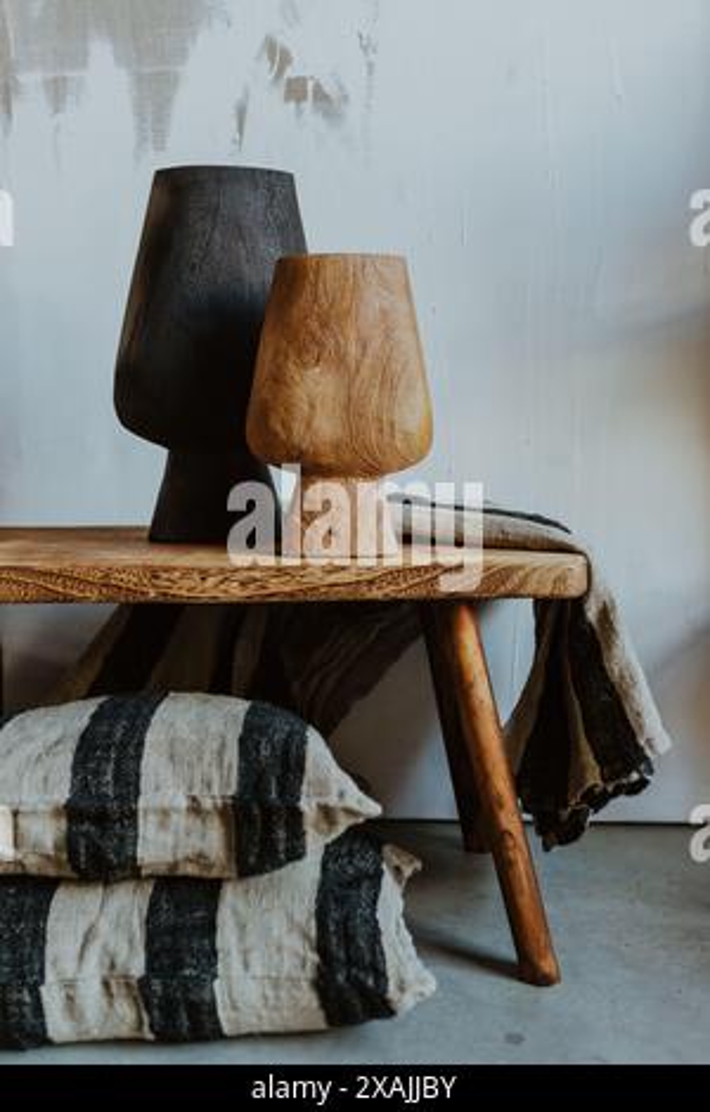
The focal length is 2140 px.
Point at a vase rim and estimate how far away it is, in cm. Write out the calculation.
Pixel: (221, 171)
Edge pixels: (157, 171), (292, 173)
Span in pixels = √((292 - 157)² + (173 - 171)²) = 135 px
Actual span ≈ 14.7 cm
Depth = focal length × actual span / span in pixels = 2140 × 14.7 / 135 = 233.0 cm
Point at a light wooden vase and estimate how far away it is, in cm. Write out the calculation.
Pixel: (339, 396)
Edge pixels: (339, 557), (341, 256)
Span in pixels = √((341 - 339)² + (557 - 256)²) = 301 px
Actual span ≈ 31.0 cm
Depth = focal length × actual span / span in pixels = 2140 × 31.0 / 301 = 220.4 cm
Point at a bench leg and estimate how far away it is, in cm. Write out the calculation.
Pixel: (495, 791)
Edge pixels: (453, 602), (543, 980)
Span in pixels = √((543 - 453)² + (980 - 602)²) = 389 px
Actual span ≈ 40.9 cm
Depth = focal length × actual span / span in pixels = 2140 × 40.9 / 389 = 225.0 cm
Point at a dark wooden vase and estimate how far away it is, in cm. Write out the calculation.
Pixel: (199, 332)
Edge pixels: (176, 540), (223, 166)
Span in pixels = √((223 - 176)² + (540 - 166)²) = 377 px
Actual span ≈ 41.1 cm
Depth = focal length × actual span / span in pixels = 2140 × 41.1 / 377 = 233.3 cm
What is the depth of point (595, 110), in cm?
262.0
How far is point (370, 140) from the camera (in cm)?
262.8
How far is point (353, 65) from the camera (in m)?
2.62
